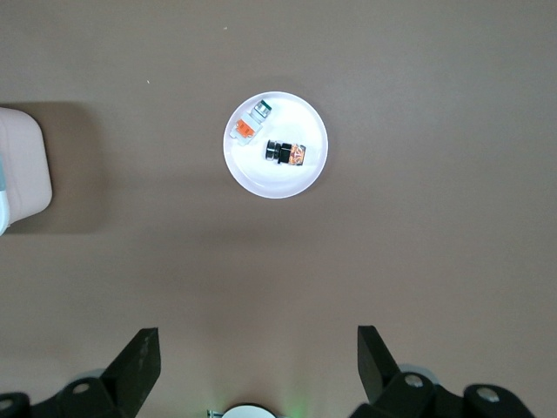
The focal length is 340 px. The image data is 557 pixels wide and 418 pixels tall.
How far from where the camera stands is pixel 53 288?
2.349 feet

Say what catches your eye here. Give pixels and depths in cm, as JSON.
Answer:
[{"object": "plate", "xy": [262, 185], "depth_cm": 61.9}]

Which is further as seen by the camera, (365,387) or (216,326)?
(216,326)

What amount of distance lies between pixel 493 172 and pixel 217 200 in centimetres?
49.7

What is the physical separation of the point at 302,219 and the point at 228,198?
0.474 ft

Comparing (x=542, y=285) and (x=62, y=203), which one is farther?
(x=62, y=203)

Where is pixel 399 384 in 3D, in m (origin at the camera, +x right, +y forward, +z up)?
(0.037, 0.103, -0.054)

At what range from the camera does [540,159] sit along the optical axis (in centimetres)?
56.9

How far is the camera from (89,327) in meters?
0.729

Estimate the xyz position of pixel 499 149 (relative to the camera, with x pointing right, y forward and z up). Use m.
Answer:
(0.376, 0.572, 0.105)

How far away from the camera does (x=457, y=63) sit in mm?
549

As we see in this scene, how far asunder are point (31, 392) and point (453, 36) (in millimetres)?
1143

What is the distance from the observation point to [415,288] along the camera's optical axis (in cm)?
64.0

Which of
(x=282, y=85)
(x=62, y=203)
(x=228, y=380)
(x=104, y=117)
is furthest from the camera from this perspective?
(x=228, y=380)

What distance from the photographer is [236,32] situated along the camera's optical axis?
0.572 metres

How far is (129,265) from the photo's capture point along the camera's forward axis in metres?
0.686

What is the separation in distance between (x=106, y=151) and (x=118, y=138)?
3.6 cm

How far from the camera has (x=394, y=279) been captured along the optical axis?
63.9cm
